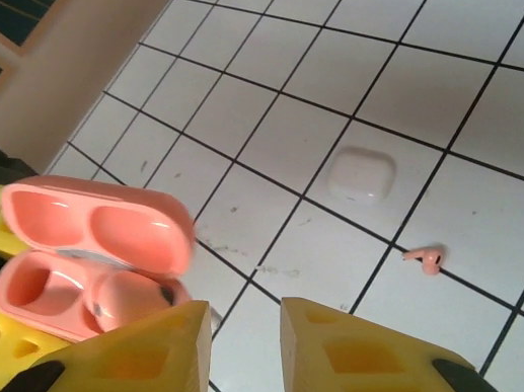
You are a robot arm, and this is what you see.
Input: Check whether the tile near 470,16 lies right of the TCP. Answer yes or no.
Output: yes
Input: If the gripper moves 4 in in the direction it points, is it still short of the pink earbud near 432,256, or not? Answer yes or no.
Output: yes
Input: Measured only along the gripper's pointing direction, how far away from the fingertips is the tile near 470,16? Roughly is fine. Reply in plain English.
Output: Along where the gripper points, the separation between its tips and the tile near 470,16 is 37 cm.
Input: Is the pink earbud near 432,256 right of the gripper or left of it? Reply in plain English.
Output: With the gripper as reference, the pink earbud near 432,256 sits to the right.
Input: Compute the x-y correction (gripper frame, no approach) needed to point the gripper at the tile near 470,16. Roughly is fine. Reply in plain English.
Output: The sideways and vertical offset from the gripper's axis to the tile near 470,16 is 24 cm to the right and 3 cm up.
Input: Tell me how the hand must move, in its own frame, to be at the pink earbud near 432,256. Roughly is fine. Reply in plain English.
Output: The TCP reaches the pink earbud near 432,256 after a tool-frame translation of 16 cm to the right, 14 cm down and 19 cm forward.
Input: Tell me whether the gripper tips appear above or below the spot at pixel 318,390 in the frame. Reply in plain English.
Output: The gripper tips appear above the spot at pixel 318,390 in the frame.
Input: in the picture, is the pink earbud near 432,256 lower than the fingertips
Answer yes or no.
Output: No.
